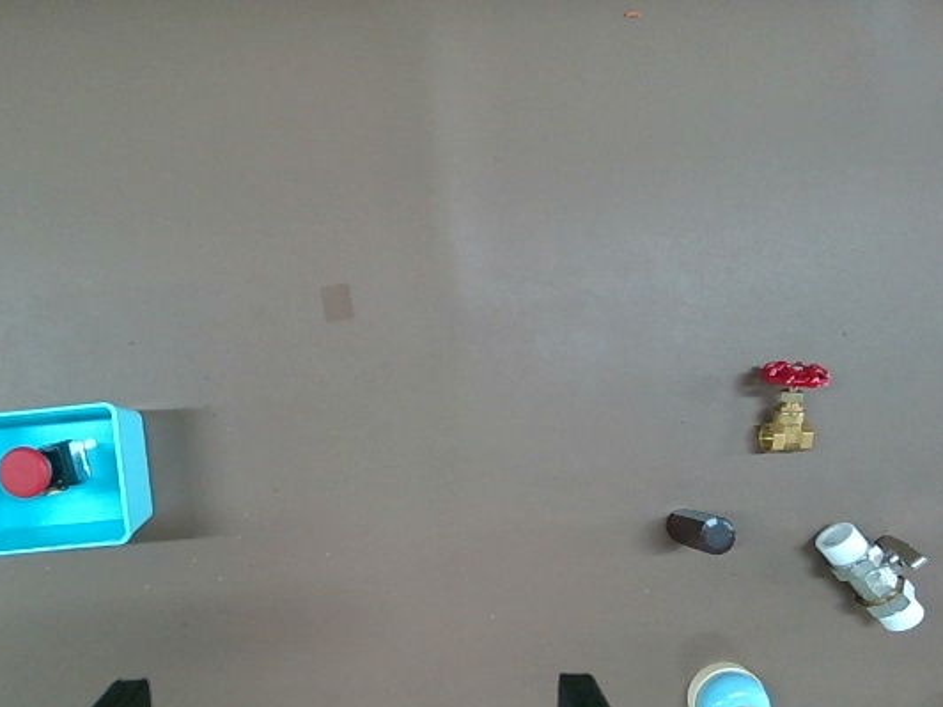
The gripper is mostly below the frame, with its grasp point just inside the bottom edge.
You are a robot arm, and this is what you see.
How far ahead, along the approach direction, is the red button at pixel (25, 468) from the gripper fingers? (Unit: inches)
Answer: 13.5
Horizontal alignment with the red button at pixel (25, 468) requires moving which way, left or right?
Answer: left
